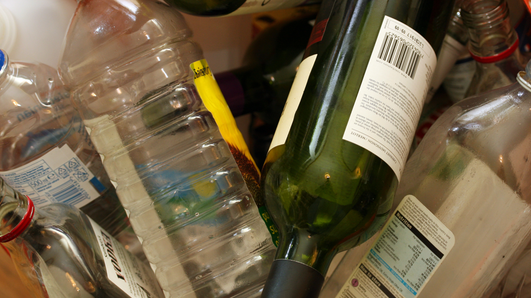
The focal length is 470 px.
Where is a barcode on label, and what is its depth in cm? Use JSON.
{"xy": [399, 54], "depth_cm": 25.7}
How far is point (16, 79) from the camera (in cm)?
31.7
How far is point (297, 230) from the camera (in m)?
0.262
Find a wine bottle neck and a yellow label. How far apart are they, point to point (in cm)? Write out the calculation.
Wine bottle neck: pixel (305, 250), depth ≈ 25.7 cm
Yellow label: pixel (230, 136), depth ≈ 31.2 cm
Offset across the image ≈ 7.7 cm
Depth offset = 31.2 - 25.7 = 5.5 cm
Straight-line distance = √(offset across the image² + depth offset²) = √(7.7² + 5.5²) = 9.5 cm
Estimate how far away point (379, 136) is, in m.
0.248
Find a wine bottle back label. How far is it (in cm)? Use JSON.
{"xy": [392, 93], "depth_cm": 25.3}
